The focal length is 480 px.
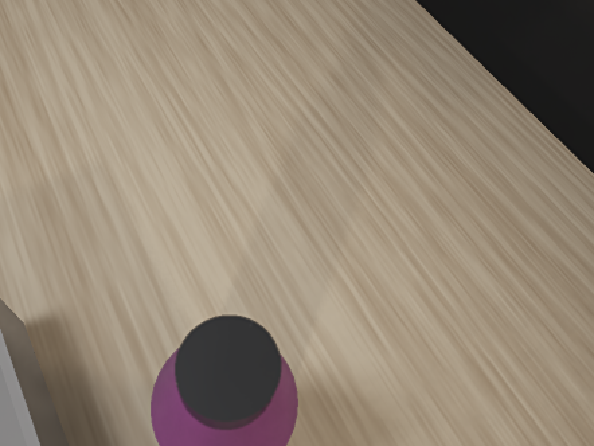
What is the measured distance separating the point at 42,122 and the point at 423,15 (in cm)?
37.5

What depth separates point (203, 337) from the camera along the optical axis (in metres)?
0.139

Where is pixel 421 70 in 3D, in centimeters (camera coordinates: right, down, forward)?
(11.5, -14.1, 45.0)

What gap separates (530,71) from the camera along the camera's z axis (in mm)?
595

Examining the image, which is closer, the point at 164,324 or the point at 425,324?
the point at 164,324

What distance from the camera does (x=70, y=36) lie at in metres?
0.409

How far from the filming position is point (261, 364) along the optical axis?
13.8cm

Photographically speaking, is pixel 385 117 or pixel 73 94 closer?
pixel 73 94

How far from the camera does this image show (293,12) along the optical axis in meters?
0.469

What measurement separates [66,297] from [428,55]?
1.234 ft

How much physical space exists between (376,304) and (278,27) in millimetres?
282

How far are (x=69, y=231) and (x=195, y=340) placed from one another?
0.214 metres

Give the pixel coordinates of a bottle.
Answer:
(223, 396)

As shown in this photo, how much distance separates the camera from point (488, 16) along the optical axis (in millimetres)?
616

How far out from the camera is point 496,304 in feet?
1.085

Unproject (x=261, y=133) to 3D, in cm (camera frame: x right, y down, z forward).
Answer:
(-2.8, -7.1, 38.2)

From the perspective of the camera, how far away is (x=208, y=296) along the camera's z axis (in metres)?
0.304

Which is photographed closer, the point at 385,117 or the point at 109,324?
the point at 109,324
